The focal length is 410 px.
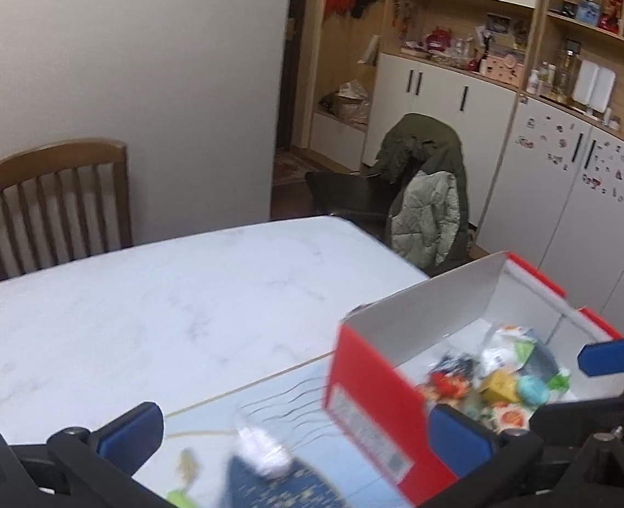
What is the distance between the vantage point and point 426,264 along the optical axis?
152.7cm

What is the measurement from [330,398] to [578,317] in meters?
0.305

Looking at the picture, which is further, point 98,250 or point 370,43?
point 370,43

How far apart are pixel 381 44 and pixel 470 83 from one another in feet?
2.417

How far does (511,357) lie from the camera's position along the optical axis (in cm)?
41.1

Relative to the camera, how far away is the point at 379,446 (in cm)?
31.1

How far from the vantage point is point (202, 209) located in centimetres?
137.7

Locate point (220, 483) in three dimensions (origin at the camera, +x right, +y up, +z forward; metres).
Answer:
(-0.075, -0.185, 0.289)

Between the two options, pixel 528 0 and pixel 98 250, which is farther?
pixel 528 0

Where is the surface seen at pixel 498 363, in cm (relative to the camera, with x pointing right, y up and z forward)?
(21.1, -11.7, 41.5)

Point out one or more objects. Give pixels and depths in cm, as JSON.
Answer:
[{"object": "mat", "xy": [285, 492], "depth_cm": 29.1}]

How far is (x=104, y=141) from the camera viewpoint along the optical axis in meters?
0.941

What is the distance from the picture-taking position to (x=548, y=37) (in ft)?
5.263

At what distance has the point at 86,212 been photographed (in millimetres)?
1038

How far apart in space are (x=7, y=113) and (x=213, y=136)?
0.655 metres

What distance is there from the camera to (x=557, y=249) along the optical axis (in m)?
1.757

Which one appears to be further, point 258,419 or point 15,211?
point 15,211

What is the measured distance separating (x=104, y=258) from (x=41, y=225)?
63.7cm
